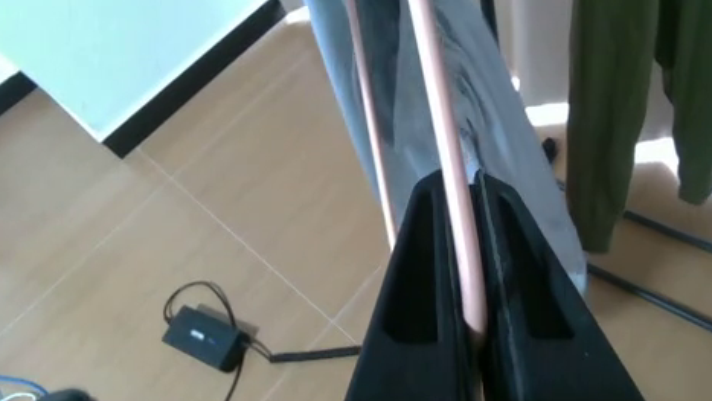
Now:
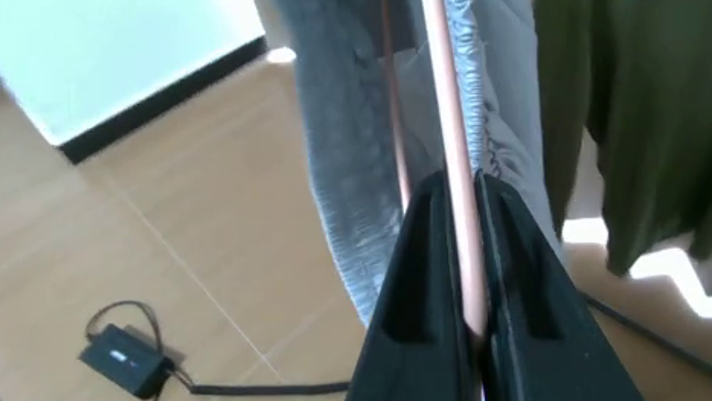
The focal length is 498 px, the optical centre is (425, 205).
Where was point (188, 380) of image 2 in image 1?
[265, 350]
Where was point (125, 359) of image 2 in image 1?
[204, 336]
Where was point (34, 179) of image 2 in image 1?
[87, 177]
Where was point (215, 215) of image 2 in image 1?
[262, 188]
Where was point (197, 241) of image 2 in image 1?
[249, 216]
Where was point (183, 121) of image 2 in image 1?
[215, 98]
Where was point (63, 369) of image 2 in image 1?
[149, 352]
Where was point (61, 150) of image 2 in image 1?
[106, 144]
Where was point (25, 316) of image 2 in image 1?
[106, 307]
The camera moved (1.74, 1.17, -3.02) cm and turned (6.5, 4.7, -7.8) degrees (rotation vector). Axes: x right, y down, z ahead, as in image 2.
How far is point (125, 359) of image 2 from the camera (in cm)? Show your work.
Match in image 1: (204, 336)
Lens distortion: small
Without the rotation = (204, 336) rotated by (-6.5, -4.7, 7.8) degrees = (123, 368)
Shift in y = 368 − 359 = 9 px, too small to triangulate
Depth ≈ 113.2 cm
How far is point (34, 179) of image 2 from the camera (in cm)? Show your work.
Match in image 1: (87, 177)
Lens distortion: too large to triangulate
Depth ≈ 165.9 cm
